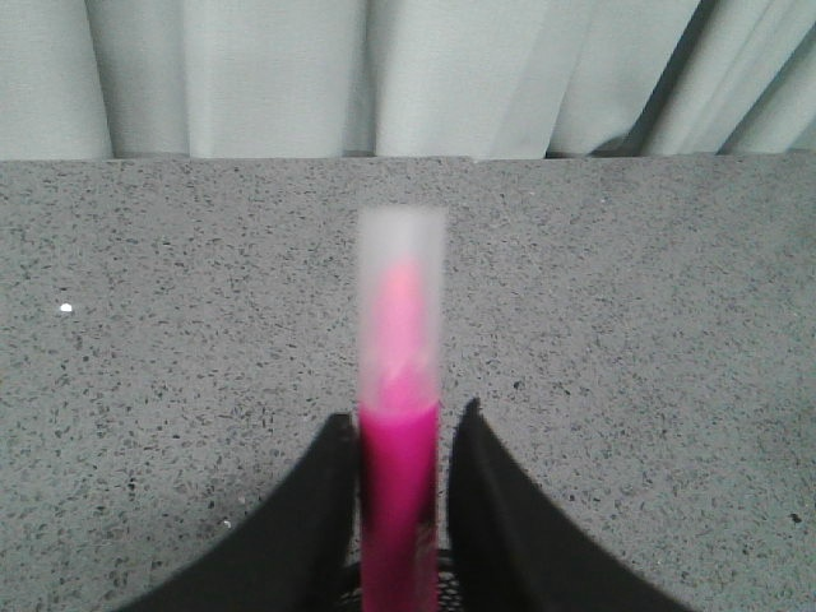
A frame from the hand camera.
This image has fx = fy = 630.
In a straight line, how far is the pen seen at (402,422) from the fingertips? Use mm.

about 16 mm

